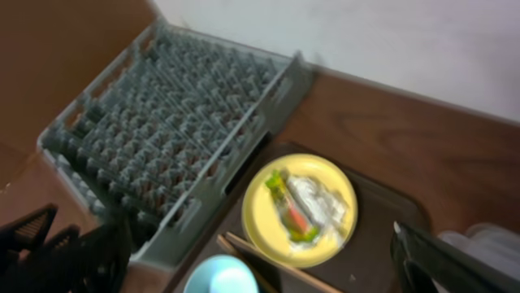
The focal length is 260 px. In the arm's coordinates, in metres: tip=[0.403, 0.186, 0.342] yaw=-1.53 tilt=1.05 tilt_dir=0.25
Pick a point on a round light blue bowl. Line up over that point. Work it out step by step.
Round light blue bowl: pixel (223, 275)
Going straight down, the gripper lands: below the picture
Error right in the picture ≈ -0.176 m
Error up in the picture ≈ 0.034 m
Picture right, in the arm's axes = (cos(yaw), sin(yaw)) = (cos(-1.53), sin(-1.53)) = (0.041, -0.999)
Picture up, in the arm's axes = (-sin(yaw), cos(yaw)) = (0.999, 0.041)
Move = error right * picture right + error up * picture up = -0.176 * (0.041, -0.999) + 0.034 * (0.999, 0.041) = (0.027, 0.177) m
Target = tip + move = (0.403, 0.186) + (0.027, 0.177) = (0.430, 0.363) m
Length of the move = sqrt(0.027^2 + 0.177^2) = 0.179 m
Lined up to begin with (within 0.02 m)? 0.179 >= 0.02, so no
